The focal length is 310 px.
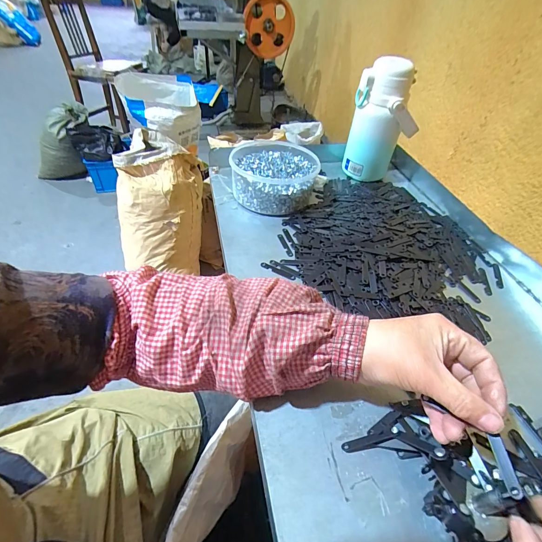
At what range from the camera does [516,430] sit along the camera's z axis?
0.977 feet

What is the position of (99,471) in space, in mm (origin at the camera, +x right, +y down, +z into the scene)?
(-224, 262, 411)

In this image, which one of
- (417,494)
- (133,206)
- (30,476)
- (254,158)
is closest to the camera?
(417,494)

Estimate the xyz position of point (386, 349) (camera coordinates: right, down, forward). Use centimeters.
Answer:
(9.0, 6.1, 24.4)

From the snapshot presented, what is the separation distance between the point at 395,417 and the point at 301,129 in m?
2.165

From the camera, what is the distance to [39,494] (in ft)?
1.132

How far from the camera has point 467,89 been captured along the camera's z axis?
4.502ft

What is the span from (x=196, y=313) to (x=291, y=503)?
0.169 m

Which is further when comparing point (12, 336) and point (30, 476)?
point (30, 476)

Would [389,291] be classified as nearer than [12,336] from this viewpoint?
No

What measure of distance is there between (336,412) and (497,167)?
1369mm

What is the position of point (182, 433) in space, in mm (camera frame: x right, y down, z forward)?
(-141, 259, 501)

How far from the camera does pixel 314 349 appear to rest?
257 mm

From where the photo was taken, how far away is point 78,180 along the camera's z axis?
1977 millimetres

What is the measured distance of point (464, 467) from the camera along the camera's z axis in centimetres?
25.3

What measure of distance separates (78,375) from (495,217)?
1543 millimetres

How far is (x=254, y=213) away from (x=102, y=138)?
1.725 metres

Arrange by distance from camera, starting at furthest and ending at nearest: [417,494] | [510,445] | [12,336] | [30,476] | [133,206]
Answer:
1. [133,206]
2. [30,476]
3. [510,445]
4. [417,494]
5. [12,336]

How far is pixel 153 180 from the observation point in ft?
3.755

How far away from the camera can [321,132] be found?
2.168m

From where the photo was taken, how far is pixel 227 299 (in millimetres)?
280

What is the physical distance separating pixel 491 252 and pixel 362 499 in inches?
16.07
